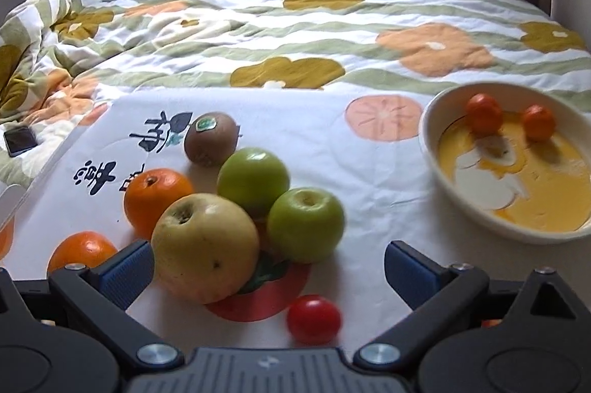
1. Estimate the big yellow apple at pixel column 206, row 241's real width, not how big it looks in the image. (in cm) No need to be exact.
7 cm.
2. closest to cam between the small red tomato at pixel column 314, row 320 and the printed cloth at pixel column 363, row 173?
The small red tomato.
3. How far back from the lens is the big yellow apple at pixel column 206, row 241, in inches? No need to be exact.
9 in.
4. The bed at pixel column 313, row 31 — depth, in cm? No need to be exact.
95 cm.
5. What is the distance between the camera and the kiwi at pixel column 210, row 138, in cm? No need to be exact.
33 cm.
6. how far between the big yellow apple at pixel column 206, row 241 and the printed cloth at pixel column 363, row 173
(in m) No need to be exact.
0.16 m.
